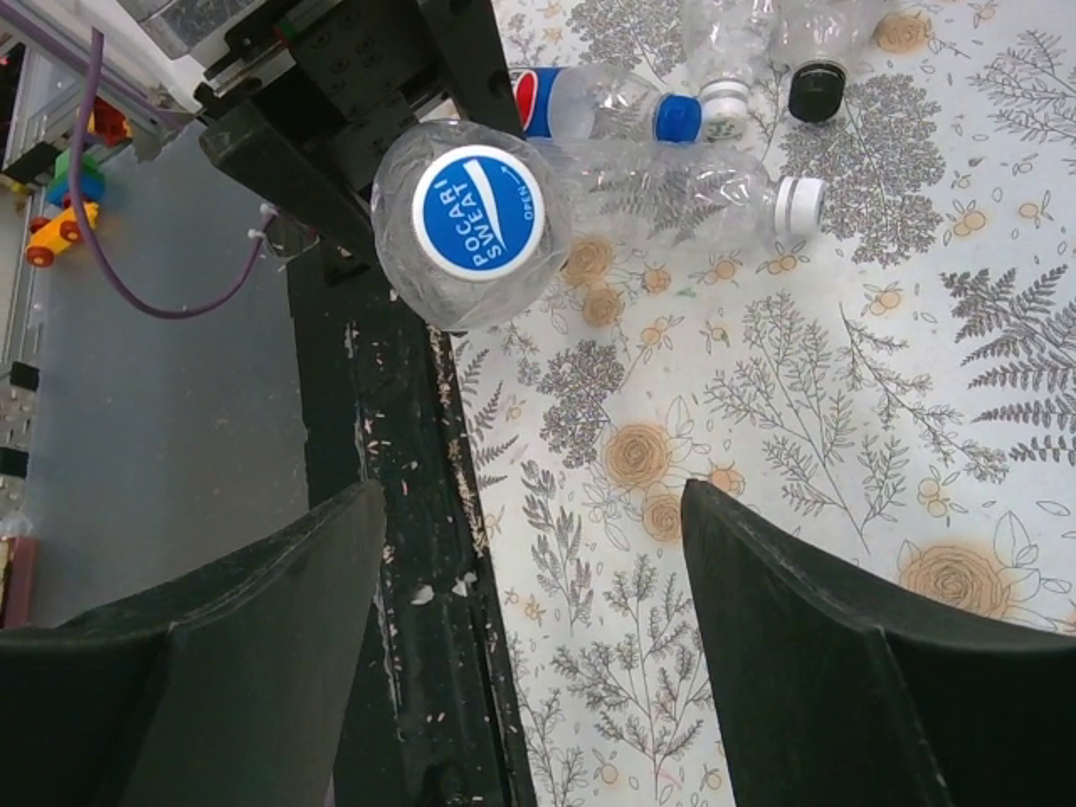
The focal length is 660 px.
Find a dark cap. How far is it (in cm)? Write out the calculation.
Position in the image: (816, 93)
Opposite edges: (791, 90), (843, 95)
Span in pixels = √((843 − 791)² + (95 − 90)²) = 52 px
Physical span ≈ 2.9 cm
Distance from the camera = focal length × physical span / span in pixels = 660 × 2.9 / 52 = 36.8 cm
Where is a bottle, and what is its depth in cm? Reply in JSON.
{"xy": [468, 214], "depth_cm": 14.3}
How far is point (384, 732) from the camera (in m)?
0.411
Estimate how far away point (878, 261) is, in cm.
36.7
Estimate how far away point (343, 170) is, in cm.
25.3
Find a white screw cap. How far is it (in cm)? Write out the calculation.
Position in the image: (801, 197)
Opposite edges: (797, 234), (802, 179)
Span in pixels = √((802 − 797)² + (234 − 179)²) = 55 px
Physical span ≈ 2.9 cm
Distance from the camera = focal length × physical span / span in pixels = 660 × 2.9 / 55 = 34.8 cm
